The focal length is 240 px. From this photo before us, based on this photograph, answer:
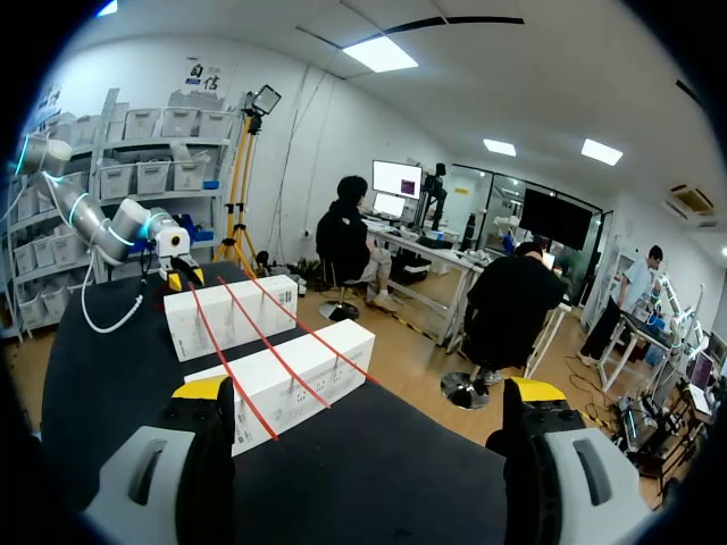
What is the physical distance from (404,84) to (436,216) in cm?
192.4

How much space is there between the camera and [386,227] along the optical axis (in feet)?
7.60

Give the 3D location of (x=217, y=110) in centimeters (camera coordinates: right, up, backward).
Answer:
(-147.4, 161.7, -153.6)

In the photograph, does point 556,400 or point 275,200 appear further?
point 275,200

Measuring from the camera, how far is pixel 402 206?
97.52 inches

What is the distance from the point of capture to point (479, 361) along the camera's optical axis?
1213 mm

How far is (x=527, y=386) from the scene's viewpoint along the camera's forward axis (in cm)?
7.7

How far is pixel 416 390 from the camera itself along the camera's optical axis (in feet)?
4.63

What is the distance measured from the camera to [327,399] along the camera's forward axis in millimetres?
332

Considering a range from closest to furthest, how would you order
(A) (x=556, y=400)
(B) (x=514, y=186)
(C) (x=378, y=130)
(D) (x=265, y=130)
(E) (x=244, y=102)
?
(A) (x=556, y=400), (E) (x=244, y=102), (D) (x=265, y=130), (C) (x=378, y=130), (B) (x=514, y=186)

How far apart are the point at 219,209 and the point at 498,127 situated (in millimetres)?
3892

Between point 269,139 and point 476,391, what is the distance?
301.8 cm

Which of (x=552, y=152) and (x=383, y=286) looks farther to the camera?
(x=552, y=152)

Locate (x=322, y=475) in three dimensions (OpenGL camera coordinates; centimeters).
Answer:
(-6.1, -25.3, -22.5)

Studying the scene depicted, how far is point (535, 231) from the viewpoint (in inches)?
63.87

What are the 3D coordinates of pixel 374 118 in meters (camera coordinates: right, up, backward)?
(0.070, 2.464, -3.125)

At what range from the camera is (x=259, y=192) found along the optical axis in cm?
230.8

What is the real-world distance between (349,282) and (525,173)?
5.22m

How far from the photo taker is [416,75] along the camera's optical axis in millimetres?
2005

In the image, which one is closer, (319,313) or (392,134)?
(319,313)

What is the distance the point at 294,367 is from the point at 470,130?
14.631 feet

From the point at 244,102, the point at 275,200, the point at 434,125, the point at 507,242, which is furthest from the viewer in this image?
the point at 434,125

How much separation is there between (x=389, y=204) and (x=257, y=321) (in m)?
2.33
